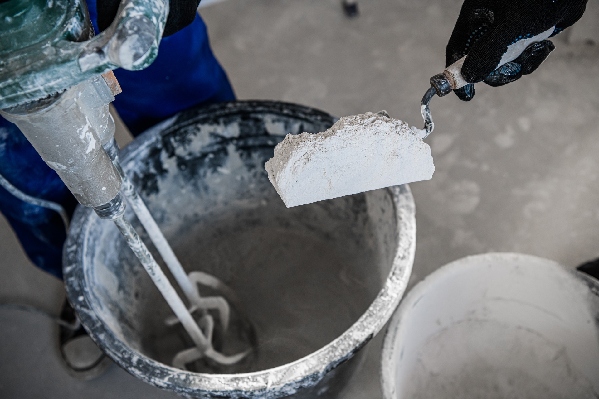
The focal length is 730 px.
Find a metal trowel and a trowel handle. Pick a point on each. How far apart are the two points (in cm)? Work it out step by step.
Metal trowel: at (365, 146), depth ≈ 66.8 cm
Trowel handle: at (456, 68), depth ≈ 67.2 cm
Offset in the image plane ≈ 11.1 cm
Depth offset = 67.2 − 66.8 = 0.4 cm
Straight-line distance = √(offset in the image plane² + depth offset²) = √(11.1² + 0.4²) = 11.1 cm
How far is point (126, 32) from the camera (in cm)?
54.1
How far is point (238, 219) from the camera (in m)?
0.978
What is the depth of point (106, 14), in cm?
65.6
